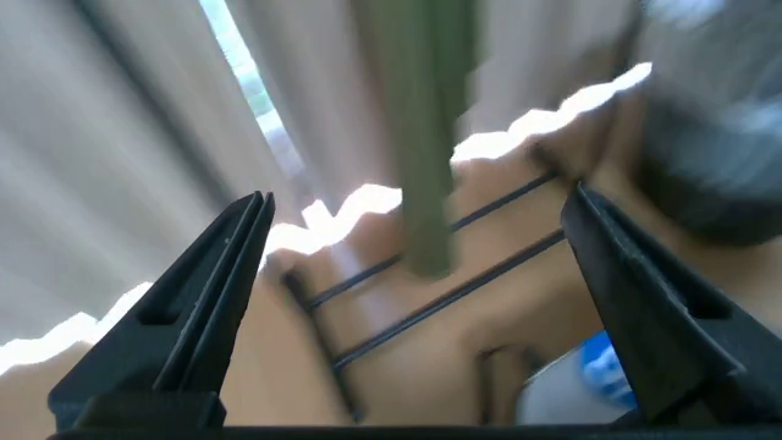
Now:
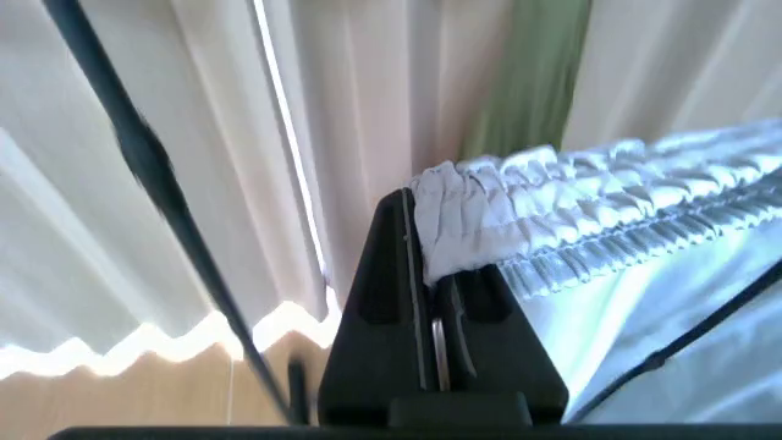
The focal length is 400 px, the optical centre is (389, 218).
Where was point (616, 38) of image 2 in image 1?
out of view
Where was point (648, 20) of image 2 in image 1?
out of view
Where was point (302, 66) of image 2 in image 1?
out of view
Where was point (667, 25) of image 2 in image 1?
out of view
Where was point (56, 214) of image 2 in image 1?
out of view
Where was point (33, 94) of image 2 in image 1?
out of view
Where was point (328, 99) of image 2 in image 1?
out of view
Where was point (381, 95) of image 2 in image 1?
out of view
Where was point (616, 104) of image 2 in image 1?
out of view
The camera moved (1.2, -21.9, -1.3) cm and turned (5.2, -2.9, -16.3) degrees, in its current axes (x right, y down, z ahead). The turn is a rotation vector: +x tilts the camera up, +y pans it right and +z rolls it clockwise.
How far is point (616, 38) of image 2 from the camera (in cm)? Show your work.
Match in image 1: out of view, so can't triangulate
Depth ≈ 56.6 cm
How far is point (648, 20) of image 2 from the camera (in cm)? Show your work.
Match in image 1: out of view, so can't triangulate
Depth ≈ 55.3 cm
